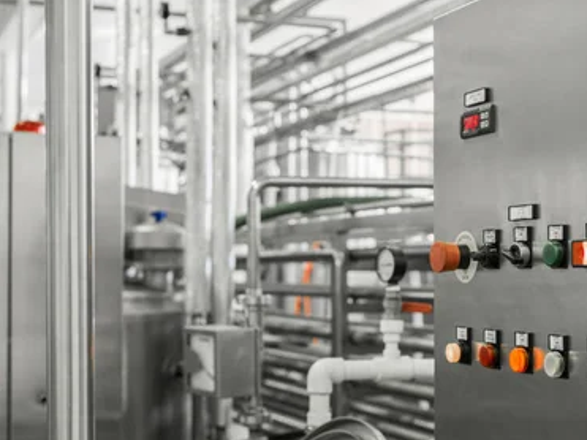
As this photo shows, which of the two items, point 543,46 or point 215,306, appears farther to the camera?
point 215,306

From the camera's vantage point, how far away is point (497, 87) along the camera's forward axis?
1346 mm

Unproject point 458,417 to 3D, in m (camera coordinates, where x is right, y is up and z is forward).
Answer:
(0.24, -0.29, 1.41)

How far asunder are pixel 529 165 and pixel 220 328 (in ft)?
4.90

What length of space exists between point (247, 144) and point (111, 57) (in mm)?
2608

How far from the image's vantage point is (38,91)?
26.3 ft

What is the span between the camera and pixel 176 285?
3.48 meters

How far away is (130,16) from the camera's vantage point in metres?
4.25

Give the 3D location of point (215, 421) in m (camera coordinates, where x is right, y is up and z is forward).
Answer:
(-0.23, -0.60, 2.84)

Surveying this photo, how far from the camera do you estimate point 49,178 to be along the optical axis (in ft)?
2.65

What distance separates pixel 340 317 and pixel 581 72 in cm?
211

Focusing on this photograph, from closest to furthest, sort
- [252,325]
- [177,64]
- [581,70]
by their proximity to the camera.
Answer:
[581,70], [252,325], [177,64]

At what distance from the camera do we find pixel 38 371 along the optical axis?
276 cm

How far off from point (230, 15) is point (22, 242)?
0.88 m

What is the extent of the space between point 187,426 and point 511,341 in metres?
1.94

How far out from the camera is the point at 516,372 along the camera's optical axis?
1.28m

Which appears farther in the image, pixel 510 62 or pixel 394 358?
pixel 394 358

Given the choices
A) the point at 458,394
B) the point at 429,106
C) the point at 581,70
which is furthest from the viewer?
the point at 429,106

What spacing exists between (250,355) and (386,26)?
1997 millimetres

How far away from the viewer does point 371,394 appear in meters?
3.41

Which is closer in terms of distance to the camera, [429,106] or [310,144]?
[310,144]

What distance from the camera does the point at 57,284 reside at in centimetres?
80

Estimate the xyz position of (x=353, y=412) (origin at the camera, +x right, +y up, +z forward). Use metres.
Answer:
(0.21, -0.68, 3.36)
